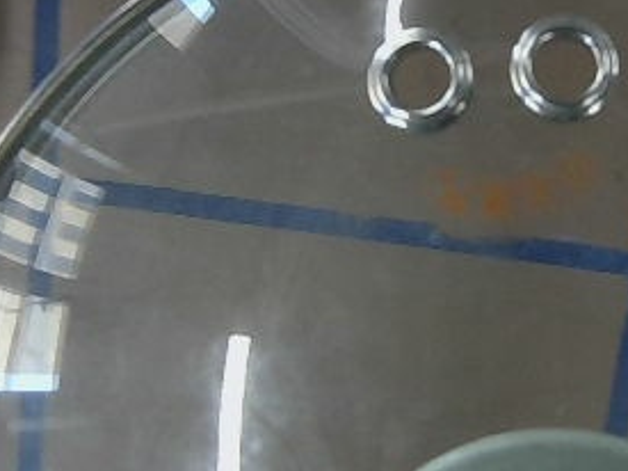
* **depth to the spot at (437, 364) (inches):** 14.9
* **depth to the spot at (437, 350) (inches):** 14.9
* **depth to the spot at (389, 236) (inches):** 14.7
